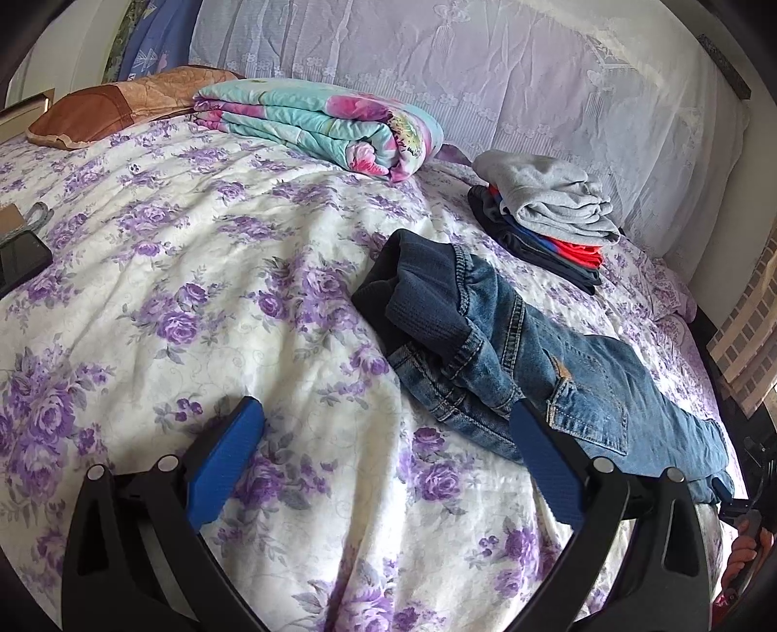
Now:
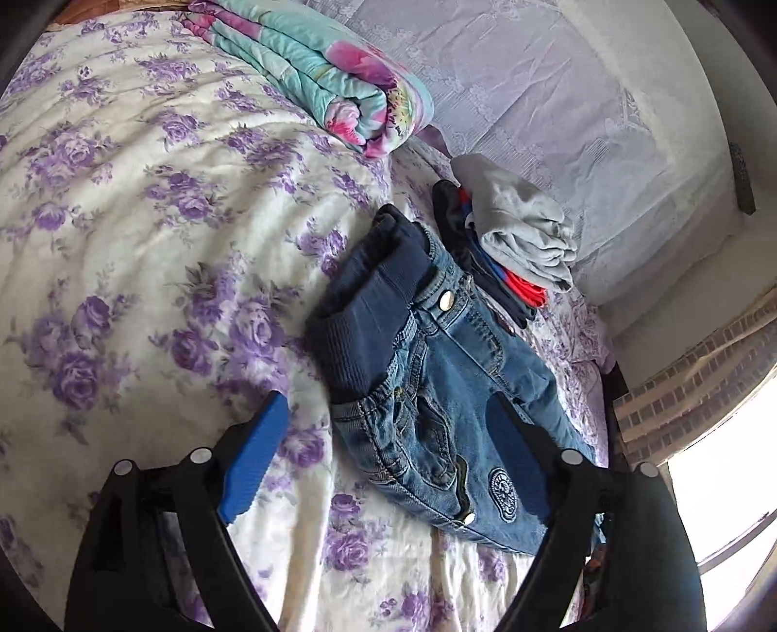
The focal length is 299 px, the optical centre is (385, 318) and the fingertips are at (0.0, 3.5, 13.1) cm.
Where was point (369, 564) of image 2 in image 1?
[461, 494]
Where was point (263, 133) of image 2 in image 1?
[299, 183]
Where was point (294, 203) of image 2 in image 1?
[340, 217]
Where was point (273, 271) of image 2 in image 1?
[333, 255]
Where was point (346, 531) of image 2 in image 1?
[432, 461]
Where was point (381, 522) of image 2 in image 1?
[468, 455]
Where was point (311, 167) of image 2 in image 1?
[346, 196]
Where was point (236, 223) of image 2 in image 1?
[296, 234]
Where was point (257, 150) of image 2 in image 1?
[298, 194]
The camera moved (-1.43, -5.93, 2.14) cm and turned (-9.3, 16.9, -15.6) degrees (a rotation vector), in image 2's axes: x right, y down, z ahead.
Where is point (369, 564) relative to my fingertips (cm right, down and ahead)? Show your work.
In image 1: (461, 494)
Lens distortion: too large to triangulate
Depth by eye ≈ 11.2 cm
Right of the camera ≈ -0.8 cm
Down from the camera ≈ 12.3 cm
Offset = (right, down, depth) − fingertips = (-0.8, 12.3, 11.2) − (0.0, 3.5, 13.1) = (-0.8, 8.8, -1.9) cm
Between the fingers? no
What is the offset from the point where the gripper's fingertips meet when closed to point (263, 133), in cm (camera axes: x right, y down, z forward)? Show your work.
In image 1: (299, 183)
Lens distortion: too large to triangulate
Depth by eye ≈ 20.8 cm
Right of the camera ≈ -10.6 cm
Down from the camera ≈ -16.1 cm
Offset = (right, down, depth) − fingertips = (-10.6, -16.1, 20.8) − (0.0, 3.5, 13.1) = (-10.6, -19.6, 7.7) cm
Between the fingers? no
